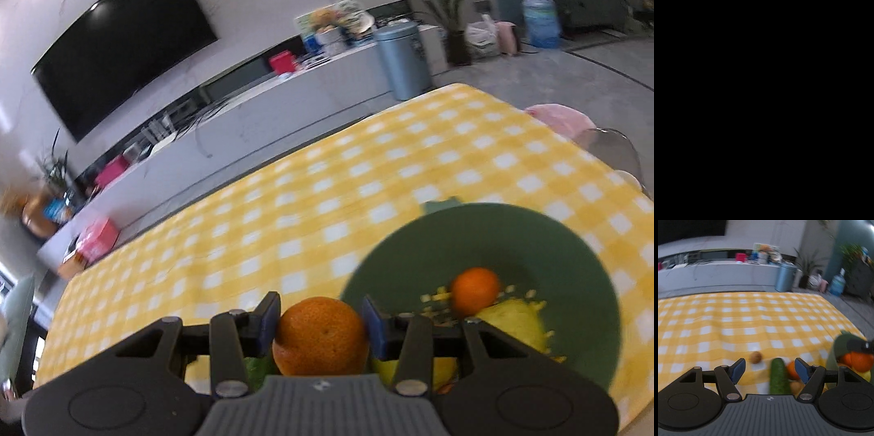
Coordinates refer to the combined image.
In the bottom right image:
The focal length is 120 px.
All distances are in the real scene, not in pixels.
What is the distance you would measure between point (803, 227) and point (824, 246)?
1.840 ft

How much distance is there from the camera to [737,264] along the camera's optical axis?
142.9cm

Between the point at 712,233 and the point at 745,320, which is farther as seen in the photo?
the point at 712,233

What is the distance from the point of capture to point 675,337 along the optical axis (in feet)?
0.888

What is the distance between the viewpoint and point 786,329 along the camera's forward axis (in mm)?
376

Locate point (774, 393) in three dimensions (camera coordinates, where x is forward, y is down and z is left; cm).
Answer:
(18.5, 10.9, -1.3)

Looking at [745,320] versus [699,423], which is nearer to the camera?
[699,423]

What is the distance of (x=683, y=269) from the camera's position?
46.82 inches

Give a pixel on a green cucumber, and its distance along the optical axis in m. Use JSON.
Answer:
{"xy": [778, 377], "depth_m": 0.209}

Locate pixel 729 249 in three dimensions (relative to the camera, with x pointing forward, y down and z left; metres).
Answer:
(1.488, -1.136, 0.534)

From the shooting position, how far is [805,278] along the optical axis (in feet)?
6.313

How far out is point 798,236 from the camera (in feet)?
5.149

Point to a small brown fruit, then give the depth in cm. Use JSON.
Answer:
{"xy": [756, 357], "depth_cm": 25.4}

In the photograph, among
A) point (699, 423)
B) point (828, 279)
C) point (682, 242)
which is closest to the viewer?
point (699, 423)

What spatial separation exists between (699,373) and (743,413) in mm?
54

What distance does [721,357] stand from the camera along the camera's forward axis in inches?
9.73

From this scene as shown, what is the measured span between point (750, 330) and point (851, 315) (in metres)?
1.894

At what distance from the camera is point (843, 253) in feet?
6.101

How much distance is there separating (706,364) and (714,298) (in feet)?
0.999
